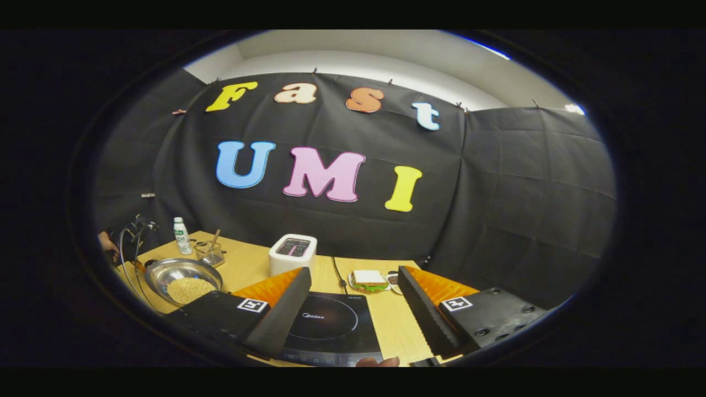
Question: What depth does the camera see pixel (382, 120) at?
Answer: That's 69.0 cm.

Question: Is it the case that pixel (457, 301) is closer to the camera than pixel (225, 242)?
Answer: Yes.

Question: Depth to pixel (256, 203), please.
Answer: Looks like 71.1 cm.

Question: Which is closest to the camera between pixel (262, 310) and pixel (329, 152)?
Answer: Pixel (262, 310) is nearer.

Question: How far does pixel (253, 129) lie from the point of view of this shot?
Answer: It's roughly 62.5 cm from the lens.

